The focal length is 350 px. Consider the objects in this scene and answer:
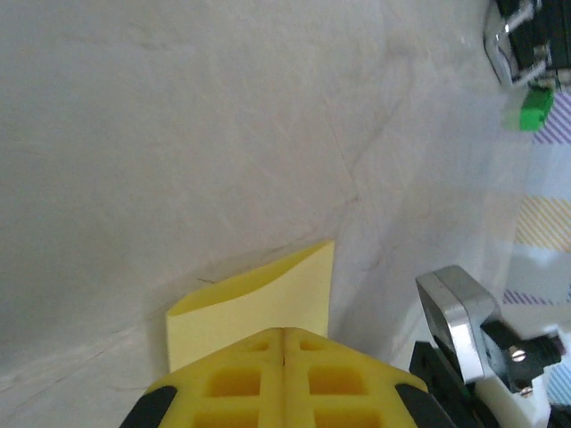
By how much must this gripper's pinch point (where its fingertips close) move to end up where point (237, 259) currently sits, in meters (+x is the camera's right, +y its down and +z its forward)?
(-0.017, -0.018, 0.044)

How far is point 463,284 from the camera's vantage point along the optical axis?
0.164 metres

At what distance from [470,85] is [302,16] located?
0.707 ft

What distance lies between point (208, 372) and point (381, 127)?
16.7 cm

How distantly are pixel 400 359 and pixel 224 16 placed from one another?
0.892 feet

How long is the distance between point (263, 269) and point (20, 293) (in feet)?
0.277

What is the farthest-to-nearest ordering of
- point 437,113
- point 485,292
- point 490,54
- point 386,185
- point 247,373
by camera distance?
point 490,54, point 437,113, point 386,185, point 485,292, point 247,373

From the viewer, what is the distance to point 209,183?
0.121 metres

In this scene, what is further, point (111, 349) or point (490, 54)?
point (490, 54)

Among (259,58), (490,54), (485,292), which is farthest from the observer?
(490,54)

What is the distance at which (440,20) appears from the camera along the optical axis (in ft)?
0.750

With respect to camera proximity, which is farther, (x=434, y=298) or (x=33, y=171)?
(x=434, y=298)

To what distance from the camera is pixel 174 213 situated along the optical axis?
113mm

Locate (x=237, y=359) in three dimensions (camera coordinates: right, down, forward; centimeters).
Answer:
(-0.9, 3.0, 7.3)

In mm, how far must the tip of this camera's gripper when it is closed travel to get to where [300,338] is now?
12

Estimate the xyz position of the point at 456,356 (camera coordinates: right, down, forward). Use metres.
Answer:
(0.079, 0.064, 0.157)

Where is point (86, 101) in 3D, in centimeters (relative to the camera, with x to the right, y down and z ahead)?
(-5.0, -2.9, 8.9)

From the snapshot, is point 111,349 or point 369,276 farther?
point 369,276

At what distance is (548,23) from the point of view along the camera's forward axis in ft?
0.979

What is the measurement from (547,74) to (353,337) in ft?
1.199

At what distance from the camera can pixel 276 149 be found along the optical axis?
0.141 m

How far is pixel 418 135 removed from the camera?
0.234 metres

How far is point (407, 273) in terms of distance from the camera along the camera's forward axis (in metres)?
0.260

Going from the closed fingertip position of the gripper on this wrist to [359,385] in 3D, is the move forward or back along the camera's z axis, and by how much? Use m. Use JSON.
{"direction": "back", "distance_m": 0.025}

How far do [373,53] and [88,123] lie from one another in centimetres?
14.4

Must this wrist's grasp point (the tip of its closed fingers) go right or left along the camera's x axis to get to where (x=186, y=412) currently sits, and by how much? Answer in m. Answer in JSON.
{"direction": "left", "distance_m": 0.016}

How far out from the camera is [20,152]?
0.267 feet
